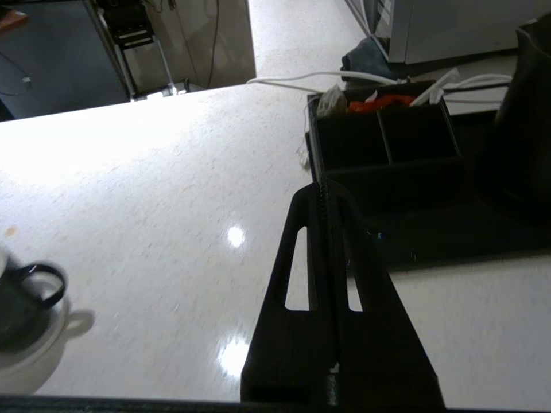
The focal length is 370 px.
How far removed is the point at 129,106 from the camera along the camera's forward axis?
68.5 centimetres

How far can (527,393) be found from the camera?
11.37 inches

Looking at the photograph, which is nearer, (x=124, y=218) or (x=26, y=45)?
(x=124, y=218)

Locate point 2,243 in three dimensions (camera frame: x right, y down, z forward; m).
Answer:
(-0.359, 0.049, 0.498)

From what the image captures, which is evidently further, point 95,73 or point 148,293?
point 95,73

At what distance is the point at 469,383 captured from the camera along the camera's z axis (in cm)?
30.0

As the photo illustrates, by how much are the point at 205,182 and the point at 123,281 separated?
0.167 meters

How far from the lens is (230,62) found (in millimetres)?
1736

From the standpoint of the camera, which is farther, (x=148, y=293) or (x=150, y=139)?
(x=150, y=139)

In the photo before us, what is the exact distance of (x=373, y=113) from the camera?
42.5 centimetres

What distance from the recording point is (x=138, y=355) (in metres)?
0.364

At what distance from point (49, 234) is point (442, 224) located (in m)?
0.490

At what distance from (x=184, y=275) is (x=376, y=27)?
525 mm

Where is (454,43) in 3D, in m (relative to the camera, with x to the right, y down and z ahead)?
(0.283, -0.258, 0.571)

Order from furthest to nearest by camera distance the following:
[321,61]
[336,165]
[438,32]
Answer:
[321,61], [438,32], [336,165]

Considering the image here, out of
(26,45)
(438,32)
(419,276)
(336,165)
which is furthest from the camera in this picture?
(26,45)

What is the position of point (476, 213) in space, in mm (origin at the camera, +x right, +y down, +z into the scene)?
(222, 8, 397)

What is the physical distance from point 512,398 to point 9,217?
2.064 feet

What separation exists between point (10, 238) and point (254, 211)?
1.082 ft

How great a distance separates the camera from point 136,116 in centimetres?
66.0

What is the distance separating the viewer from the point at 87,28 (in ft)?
4.827

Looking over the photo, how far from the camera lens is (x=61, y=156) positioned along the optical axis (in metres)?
0.607

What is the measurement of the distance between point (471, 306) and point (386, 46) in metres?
0.438
